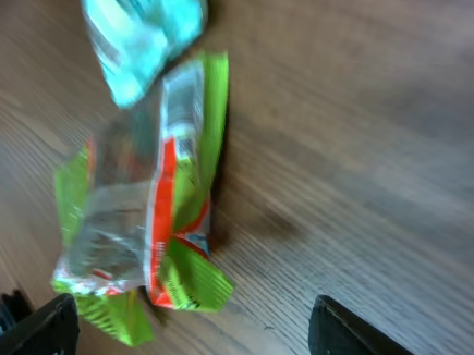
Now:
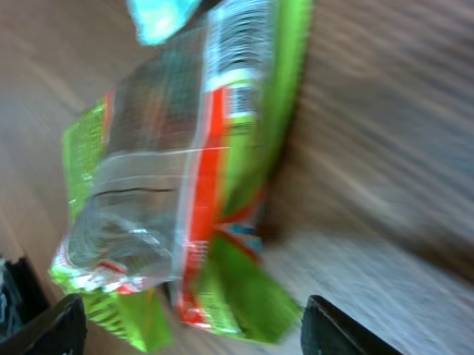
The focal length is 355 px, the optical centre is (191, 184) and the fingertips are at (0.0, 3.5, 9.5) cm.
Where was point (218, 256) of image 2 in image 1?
[176, 254]
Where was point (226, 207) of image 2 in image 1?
[178, 219]
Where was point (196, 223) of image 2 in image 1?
[157, 230]
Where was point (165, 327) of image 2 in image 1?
[146, 325]
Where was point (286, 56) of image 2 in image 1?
[215, 114]
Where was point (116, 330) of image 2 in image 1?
[106, 327]
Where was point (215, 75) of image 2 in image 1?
[167, 129]
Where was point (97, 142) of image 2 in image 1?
[84, 181]
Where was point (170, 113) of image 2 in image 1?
[137, 157]
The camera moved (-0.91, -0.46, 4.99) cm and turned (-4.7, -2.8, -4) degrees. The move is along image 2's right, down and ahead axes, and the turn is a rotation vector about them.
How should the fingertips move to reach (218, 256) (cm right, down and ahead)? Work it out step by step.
Match in image 1: (176, 254)
Lens distortion: small
With the camera's turn undone = (176, 254) rotated by (4.7, 2.8, 4) degrees = (190, 224)
Disparity in y = 224 - 256 = -32 px
Pixels from centre = 224 - 184 = 40 px
Depth = (focal length × move down - pixels from centre × move ahead) / disparity = (355 × (-0.46) - 40 × 4.99) / (-32) = (-163.3 - 199.6) / (-32) = -362.9 / (-32) = 11.3 cm
Right of the camera = (x - centre x) × depth / focal length = (218 - 191) × 11.3 / 355 = 0.9 cm
Down from the camera = (y - centre y) × depth / focal length = (256 - 184) × 11.3 / 355 = 2.3 cm
Offset = (right, down, depth) - fingertips = (0.9, 2.3, 11.3) - (0.0, 3.5, 9.5) = (0.9, -1.2, 1.8) cm
Between the fingers? no
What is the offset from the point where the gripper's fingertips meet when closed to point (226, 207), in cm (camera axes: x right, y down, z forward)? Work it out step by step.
Match in image 1: (178, 219)
Lens distortion: small
With the camera's turn undone = (178, 219) rotated by (4.7, 2.8, 4) degrees = (194, 189)
Disparity in x = 194 - 226 = -32 px
Pixels from centre = 194 - 191 = 3 px
Depth = (focal length × move right - pixels from centre × move ahead) / disparity = (355 × (-0.91) - 3 × 4.99) / (-32) = (-323.05 - 14.97) / (-32) = -338.02 / (-32) = 10.6 cm
Right of the camera = (x - centre x) × depth / focal length = (226 - 191) × 10.6 / 355 = 1.0 cm
Down from the camera = (y - centre y) × depth / focal length = (207 - 184) × 10.6 / 355 = 0.7 cm
Offset = (right, down, depth) - fingertips = (1.0, 0.7, 10.6) - (0.0, 3.5, 9.5) = (1.0, -2.8, 1.1) cm
Between the fingers? no
